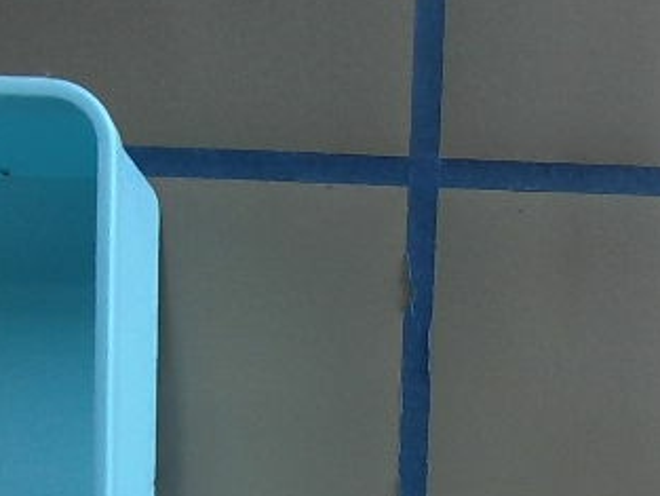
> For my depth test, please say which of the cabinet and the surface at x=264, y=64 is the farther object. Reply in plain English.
I can't answer that: there isn't a cabinet in the photo.
